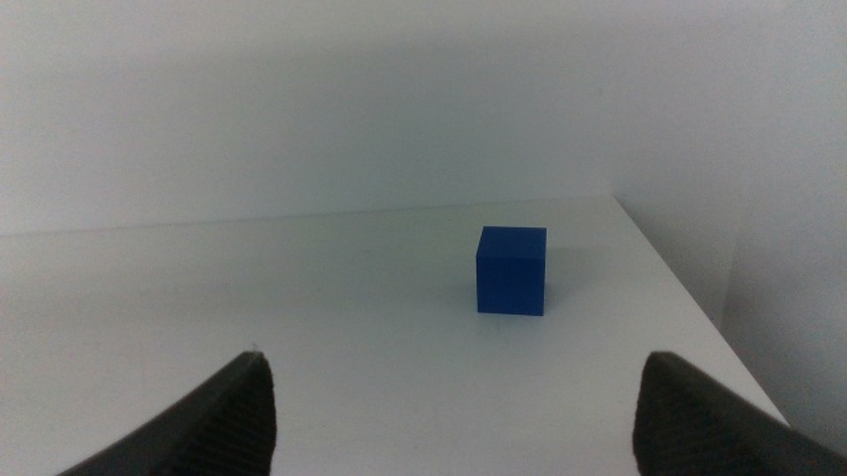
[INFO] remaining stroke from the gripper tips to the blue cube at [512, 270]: 307 mm
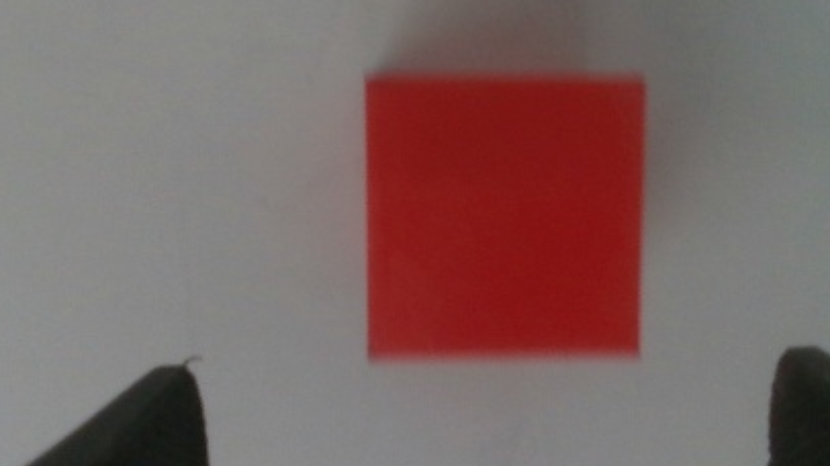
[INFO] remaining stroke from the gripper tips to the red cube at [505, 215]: 49 mm
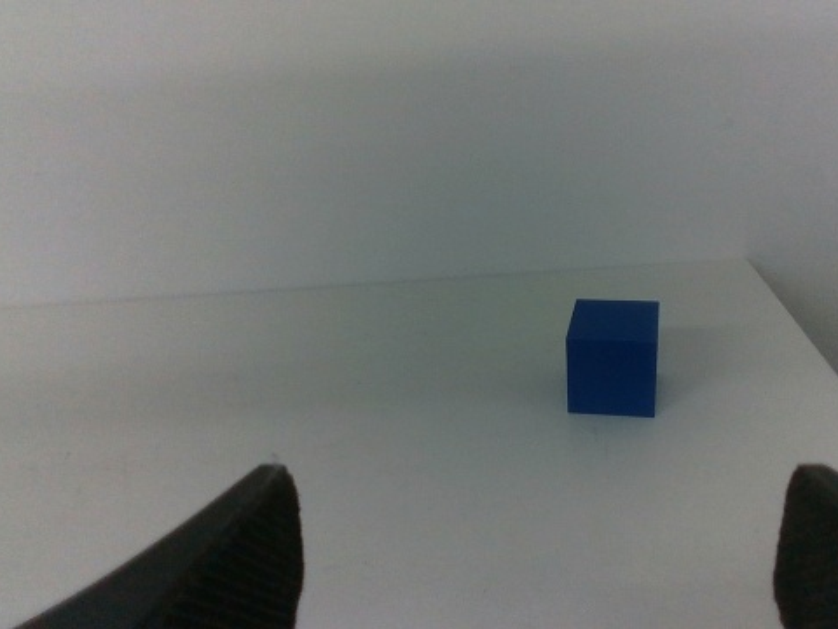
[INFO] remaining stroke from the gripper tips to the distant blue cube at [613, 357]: 308 mm
